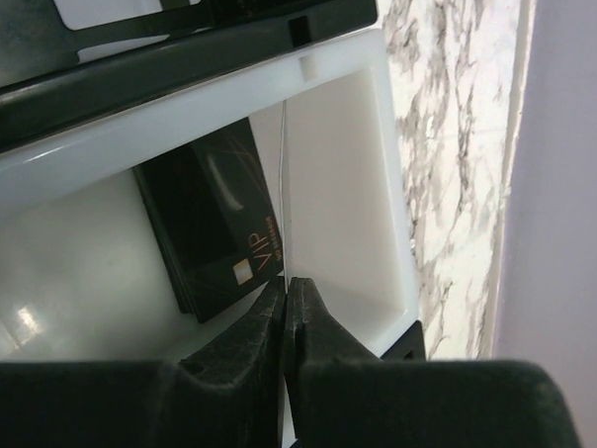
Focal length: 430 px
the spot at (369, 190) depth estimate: 15.9 centimetres
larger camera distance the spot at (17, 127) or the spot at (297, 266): the spot at (297, 266)
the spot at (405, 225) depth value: 16.6 centimetres
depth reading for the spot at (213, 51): 10.1 centimetres
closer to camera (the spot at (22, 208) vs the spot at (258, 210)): the spot at (22, 208)
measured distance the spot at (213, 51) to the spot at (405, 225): 9.9 centimetres
